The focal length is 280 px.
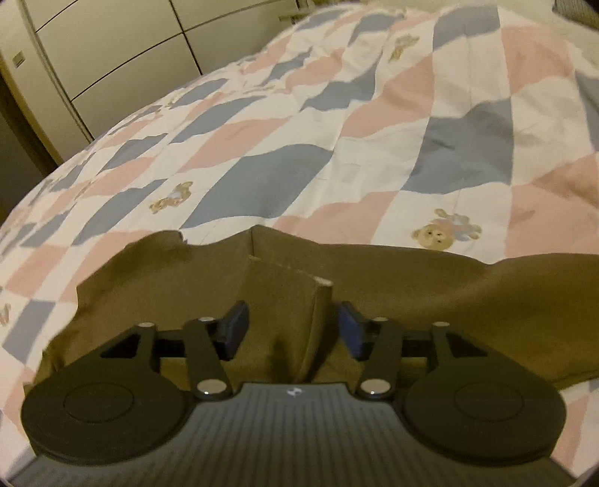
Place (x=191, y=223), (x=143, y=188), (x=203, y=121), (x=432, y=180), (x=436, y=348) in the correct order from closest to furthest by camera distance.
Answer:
(x=436, y=348) < (x=432, y=180) < (x=191, y=223) < (x=143, y=188) < (x=203, y=121)

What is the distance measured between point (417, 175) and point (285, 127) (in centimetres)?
23.3

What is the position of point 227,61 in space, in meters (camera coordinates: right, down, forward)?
(-0.455, -1.211, 1.567)

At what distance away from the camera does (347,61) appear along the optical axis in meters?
0.508

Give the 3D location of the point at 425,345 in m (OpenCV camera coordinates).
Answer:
(0.046, 0.037, 0.087)

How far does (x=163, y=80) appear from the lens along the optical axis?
1460 millimetres

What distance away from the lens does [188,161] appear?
44.1cm

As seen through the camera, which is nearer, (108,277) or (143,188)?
(108,277)

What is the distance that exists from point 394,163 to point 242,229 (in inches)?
7.50

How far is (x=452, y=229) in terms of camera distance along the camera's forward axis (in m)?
0.219

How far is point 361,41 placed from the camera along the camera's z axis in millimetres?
483

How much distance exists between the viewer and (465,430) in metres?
0.040

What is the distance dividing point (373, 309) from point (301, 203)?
0.165 m

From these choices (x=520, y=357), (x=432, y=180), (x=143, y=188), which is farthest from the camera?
(x=143, y=188)

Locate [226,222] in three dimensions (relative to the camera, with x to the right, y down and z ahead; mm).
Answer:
(-79, -21, 316)

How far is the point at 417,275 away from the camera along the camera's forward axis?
191 mm

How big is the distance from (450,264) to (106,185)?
623 mm

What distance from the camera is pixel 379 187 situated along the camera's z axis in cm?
28.9

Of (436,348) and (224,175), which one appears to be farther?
(224,175)

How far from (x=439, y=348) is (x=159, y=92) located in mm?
1982

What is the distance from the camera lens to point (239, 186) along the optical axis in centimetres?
35.0

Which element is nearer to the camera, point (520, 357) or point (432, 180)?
point (520, 357)

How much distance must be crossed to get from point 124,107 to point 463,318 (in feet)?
6.570
